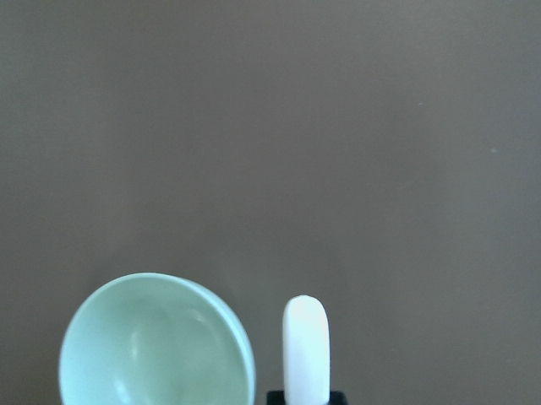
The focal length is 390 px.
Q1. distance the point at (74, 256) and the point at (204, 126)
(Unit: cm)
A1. 15.4 centimeters

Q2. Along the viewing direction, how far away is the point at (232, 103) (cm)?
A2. 30.1 centimeters

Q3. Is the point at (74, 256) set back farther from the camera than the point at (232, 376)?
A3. yep

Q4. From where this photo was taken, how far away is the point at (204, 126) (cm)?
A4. 30.5 centimeters

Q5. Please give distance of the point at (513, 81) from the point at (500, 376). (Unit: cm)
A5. 19.2 centimeters

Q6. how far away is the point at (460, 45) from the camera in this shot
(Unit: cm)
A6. 26.7 centimeters

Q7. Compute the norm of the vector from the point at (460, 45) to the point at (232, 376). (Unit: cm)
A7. 28.2 centimeters

